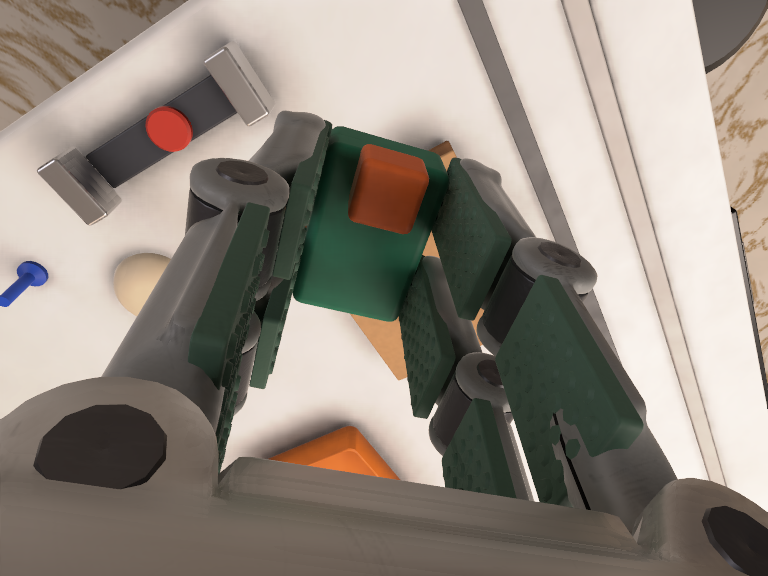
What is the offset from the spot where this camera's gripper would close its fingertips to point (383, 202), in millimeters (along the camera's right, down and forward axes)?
(4, -12, -11)

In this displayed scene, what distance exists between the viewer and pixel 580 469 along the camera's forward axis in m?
0.063

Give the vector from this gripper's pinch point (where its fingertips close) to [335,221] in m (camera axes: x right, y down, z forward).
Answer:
(-0.009, -0.009, 0.003)

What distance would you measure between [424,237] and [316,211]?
29 millimetres

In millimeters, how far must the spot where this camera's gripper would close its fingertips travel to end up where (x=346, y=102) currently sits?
287

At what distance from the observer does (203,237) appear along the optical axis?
0.073 metres

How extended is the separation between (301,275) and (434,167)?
0.046 m

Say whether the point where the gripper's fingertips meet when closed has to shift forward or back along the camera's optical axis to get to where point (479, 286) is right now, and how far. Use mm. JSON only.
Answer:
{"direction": "back", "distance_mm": 27}

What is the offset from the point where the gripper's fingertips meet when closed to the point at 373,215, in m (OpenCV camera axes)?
(0.002, -0.009, -0.009)

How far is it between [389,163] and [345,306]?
47 millimetres

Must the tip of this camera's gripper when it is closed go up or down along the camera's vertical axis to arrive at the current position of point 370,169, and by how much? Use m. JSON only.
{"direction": "up", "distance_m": 0.018}

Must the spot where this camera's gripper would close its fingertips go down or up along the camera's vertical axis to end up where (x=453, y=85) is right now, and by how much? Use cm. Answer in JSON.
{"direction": "up", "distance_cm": 14.2}

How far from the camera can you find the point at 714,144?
0.416m

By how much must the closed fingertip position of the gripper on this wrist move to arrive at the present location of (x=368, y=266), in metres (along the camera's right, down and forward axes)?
(0.000, 0.002, 0.011)

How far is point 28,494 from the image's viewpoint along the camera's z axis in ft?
0.103

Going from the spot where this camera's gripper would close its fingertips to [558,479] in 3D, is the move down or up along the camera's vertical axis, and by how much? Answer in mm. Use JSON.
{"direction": "down", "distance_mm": 33}

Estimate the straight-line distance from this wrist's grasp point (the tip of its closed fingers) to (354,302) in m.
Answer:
0.021

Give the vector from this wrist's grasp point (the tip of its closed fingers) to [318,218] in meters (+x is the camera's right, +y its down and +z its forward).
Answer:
(-0.013, -0.010, 0.003)

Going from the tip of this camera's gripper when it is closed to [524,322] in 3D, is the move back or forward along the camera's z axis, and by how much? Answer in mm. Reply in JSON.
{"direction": "back", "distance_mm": 40}

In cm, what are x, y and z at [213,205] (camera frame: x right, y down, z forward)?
(-2.7, -1.3, 8.0)
